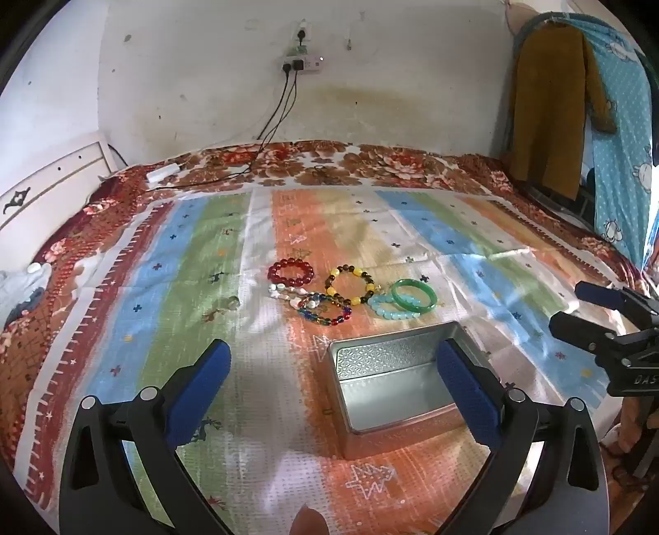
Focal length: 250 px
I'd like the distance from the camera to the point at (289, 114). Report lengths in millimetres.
912 mm
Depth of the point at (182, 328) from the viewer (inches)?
11.3 in
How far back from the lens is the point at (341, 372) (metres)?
0.246 m
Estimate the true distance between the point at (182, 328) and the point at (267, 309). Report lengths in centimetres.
12.2 cm
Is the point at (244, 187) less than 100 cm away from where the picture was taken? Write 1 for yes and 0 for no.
1
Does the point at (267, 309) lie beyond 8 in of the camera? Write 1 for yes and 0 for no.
1
